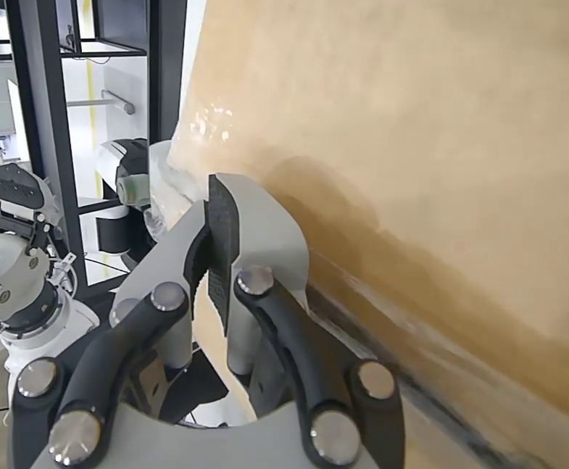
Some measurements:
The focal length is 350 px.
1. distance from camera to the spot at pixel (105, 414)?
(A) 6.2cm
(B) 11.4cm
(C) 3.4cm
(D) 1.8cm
(A)
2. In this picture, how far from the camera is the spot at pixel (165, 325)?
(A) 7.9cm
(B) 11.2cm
(A)
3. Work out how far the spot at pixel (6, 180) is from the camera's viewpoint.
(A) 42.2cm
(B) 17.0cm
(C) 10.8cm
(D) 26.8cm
(D)
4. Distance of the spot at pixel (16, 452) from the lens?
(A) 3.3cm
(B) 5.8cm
(B)
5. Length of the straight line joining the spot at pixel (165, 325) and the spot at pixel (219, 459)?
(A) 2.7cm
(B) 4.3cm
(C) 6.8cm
(A)
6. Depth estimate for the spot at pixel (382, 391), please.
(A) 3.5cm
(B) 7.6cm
(B)
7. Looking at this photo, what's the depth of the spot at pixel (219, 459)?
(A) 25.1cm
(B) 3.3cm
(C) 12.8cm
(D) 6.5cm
(D)
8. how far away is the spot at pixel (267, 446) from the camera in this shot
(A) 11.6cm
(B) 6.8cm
(B)
